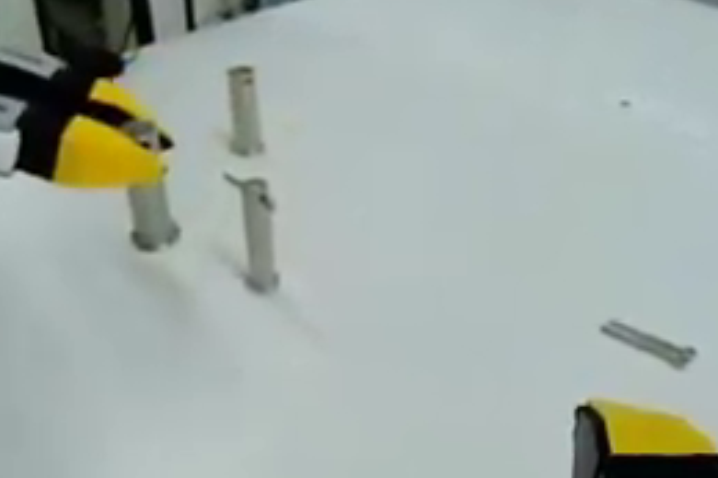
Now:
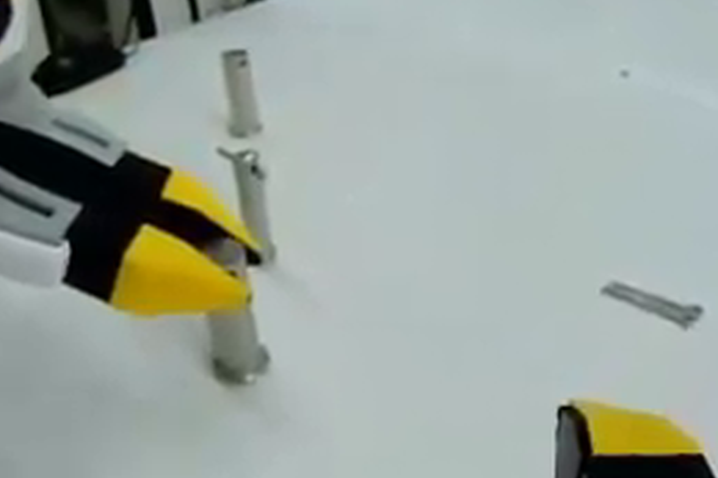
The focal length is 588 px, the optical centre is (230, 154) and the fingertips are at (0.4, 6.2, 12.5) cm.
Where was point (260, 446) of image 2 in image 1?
[253, 459]
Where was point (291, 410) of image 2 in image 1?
[286, 428]
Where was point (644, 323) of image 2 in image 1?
[639, 362]
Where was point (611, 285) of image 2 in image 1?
[608, 325]
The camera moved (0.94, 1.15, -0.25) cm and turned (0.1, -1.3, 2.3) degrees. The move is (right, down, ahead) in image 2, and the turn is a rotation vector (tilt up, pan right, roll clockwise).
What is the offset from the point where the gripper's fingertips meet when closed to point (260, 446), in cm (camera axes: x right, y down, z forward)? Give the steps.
In image 1: (253, 459)
Lens distortion: too large to triangulate
Estimated depth ~ 20.8 cm
Right of the camera ~ 1.2 cm
Down from the camera ~ 11.3 cm
From the fingertips = (right, down, depth) - fingertips = (1.2, 11.3, 20.8) - (0.4, 6.2, 12.5) = (0.8, 5.1, 8.3) cm
If I closed now, would that point be between the fingertips? no
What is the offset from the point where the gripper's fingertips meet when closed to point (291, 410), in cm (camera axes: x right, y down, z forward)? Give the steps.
In image 1: (286, 428)
Lens distortion: too large to triangulate
Estimated depth ~ 22.2 cm
Right of the camera ~ 2.5 cm
Down from the camera ~ 10.4 cm
From the fingertips = (right, down, depth) - fingertips = (2.5, 10.4, 22.2) - (0.4, 6.2, 12.5) = (2.1, 4.2, 9.7) cm
If I closed now, would that point be between the fingertips? no
